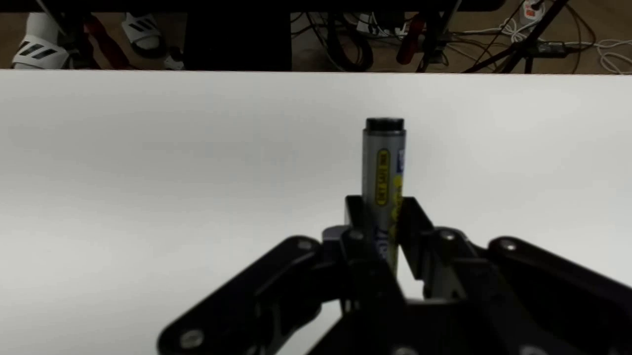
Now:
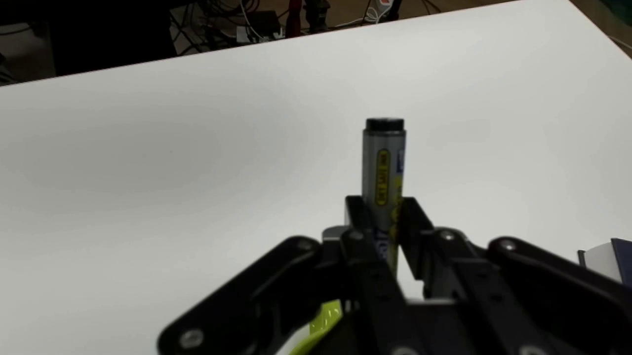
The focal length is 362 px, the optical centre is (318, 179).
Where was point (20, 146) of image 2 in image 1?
[130, 130]
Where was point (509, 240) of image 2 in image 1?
on the gripper
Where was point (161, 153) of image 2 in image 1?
[239, 167]
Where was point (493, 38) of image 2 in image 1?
out of view
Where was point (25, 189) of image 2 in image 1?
[123, 170]
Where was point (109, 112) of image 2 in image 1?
[207, 115]
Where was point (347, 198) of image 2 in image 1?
on the gripper
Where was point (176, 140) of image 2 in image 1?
[255, 157]
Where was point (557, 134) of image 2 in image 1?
out of view
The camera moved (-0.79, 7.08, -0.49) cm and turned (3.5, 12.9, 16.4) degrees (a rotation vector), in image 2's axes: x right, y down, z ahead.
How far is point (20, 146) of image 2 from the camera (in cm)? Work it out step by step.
Same point in image 1: (130, 130)
Lens distortion: small
Corrected for the turn = (130, 130) rotated by (-3.5, -12.9, -16.4) degrees = (8, 223)
Shift in y = 223 − 146 = 77 px
Pixels from centre = 223 − 179 = 44 px
Depth = (focal length × move down − pixels from centre × move ahead) ÷ shift = (362 × 7.08 − 44 × (-0.49)) ÷ 77 = (2562.96 − (-21.56)) ÷ 77 = 2584.52 ÷ 77 = 33.6 cm
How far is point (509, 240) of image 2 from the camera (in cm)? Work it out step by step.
Same point in image 1: it moves with the camera, so can't triangulate
Depth by eye ≈ 12.4 cm
